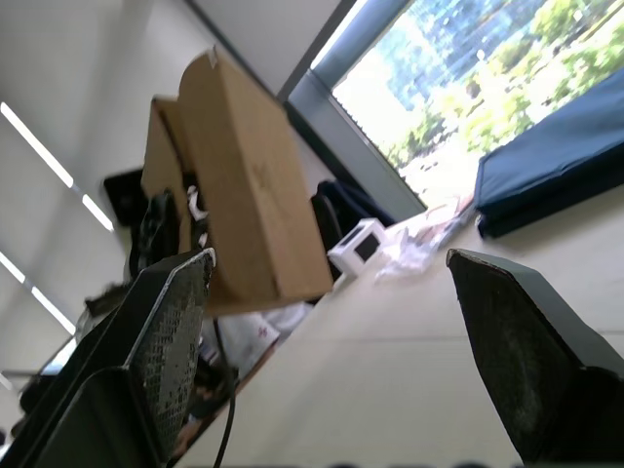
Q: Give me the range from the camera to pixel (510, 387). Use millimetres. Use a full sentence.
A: Pixel (510, 387) appears at a camera distance of 74 mm.
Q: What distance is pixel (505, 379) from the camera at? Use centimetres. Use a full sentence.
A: Measured from the camera, pixel (505, 379) is 7.6 cm away.
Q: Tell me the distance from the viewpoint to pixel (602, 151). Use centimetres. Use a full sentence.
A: In this image, the depth of pixel (602, 151) is roughly 36.7 cm.
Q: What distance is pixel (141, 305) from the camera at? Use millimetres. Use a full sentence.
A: Pixel (141, 305) has a depth from the camera of 68 mm.
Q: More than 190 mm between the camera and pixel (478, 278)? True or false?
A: False
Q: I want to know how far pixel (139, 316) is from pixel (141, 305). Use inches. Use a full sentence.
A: The distance separating pixel (139, 316) and pixel (141, 305) is roughly 0.1 in.
